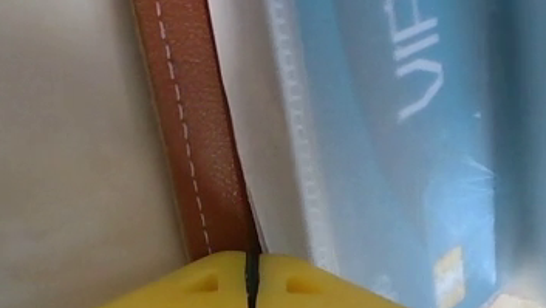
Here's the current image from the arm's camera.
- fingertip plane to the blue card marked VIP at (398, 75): 14 mm
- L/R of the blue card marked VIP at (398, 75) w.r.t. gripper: Right
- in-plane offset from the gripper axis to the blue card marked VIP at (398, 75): Right by 22 mm and up by 29 mm
